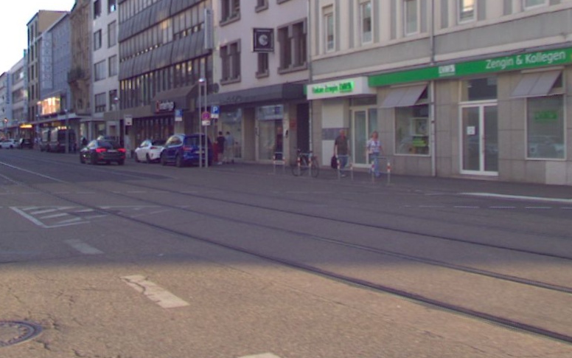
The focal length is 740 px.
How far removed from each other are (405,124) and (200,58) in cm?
2084

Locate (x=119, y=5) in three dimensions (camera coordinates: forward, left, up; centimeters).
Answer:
(6395, 1499, 1508)

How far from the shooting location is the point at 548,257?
27.5 feet

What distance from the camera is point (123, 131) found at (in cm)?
6564

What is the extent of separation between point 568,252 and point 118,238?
5481mm

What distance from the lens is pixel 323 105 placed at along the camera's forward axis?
107 ft

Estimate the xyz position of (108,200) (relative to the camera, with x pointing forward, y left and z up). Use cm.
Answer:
(1653, 407, -48)

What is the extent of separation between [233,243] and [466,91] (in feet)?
58.2

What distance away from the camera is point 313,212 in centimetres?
1358

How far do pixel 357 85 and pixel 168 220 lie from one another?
18.1 m

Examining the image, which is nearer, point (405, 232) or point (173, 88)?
point (405, 232)

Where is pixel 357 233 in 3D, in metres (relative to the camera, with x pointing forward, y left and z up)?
(10.32, -0.94, -0.72)

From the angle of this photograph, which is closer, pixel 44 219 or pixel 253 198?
pixel 44 219

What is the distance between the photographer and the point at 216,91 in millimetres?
42472

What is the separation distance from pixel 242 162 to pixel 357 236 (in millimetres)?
31187

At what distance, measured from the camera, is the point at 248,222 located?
11.6 m

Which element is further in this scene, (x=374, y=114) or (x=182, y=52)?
(x=182, y=52)

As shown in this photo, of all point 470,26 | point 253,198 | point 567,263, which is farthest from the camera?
point 470,26

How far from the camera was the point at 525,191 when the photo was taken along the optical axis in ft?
63.9

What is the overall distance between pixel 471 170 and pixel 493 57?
13.0 ft

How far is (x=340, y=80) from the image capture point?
30.1 m

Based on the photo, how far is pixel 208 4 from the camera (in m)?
45.0

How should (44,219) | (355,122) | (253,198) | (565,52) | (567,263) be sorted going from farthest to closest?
1. (355,122)
2. (565,52)
3. (253,198)
4. (44,219)
5. (567,263)
